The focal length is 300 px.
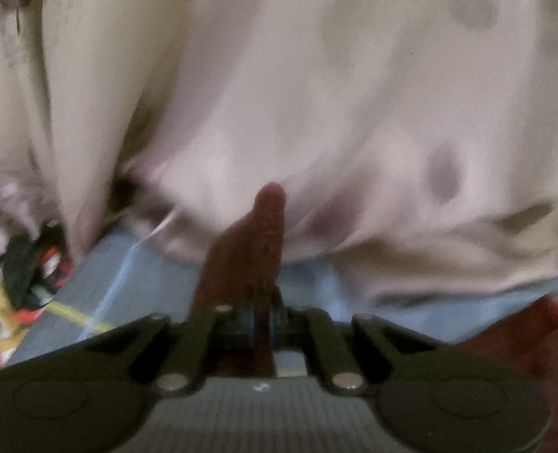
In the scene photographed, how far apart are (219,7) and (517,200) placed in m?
0.445

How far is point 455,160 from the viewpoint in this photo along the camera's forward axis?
0.334 m

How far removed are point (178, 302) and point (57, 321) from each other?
0.127 meters

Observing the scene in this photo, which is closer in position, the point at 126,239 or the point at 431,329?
the point at 431,329

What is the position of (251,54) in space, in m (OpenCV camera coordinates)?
(-0.026, -0.174, 0.271)

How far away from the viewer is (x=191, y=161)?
28.1 centimetres

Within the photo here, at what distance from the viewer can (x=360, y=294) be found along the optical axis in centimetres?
28.2

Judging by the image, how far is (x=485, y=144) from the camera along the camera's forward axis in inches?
12.36

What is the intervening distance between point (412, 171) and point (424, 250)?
0.323 ft

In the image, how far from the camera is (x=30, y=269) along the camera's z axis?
476 mm

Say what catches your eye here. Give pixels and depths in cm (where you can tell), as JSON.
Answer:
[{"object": "curtain", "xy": [303, 96], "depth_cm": 28.0}, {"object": "dark red cloth", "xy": [247, 260]}]

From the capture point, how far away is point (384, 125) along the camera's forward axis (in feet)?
1.040

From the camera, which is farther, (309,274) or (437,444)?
(309,274)

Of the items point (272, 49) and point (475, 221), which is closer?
point (272, 49)

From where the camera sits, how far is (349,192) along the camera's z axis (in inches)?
13.07

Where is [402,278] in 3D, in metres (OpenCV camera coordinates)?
(0.129, 0.054, 0.295)

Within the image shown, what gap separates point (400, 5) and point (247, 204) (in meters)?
0.266

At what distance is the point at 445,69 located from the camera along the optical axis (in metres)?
0.281
